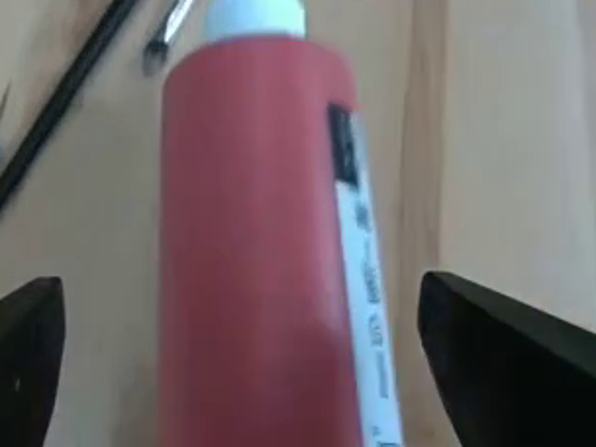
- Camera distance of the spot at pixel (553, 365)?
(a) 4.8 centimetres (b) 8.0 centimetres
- b
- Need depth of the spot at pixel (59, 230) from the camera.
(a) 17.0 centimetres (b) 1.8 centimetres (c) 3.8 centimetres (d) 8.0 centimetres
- a
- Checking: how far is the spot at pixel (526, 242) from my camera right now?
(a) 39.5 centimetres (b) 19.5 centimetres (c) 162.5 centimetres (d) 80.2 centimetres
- b
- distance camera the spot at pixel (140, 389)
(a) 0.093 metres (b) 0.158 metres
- b
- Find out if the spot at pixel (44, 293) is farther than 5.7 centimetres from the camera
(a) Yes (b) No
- a
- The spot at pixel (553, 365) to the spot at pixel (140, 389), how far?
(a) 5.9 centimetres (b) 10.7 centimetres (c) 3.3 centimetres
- b
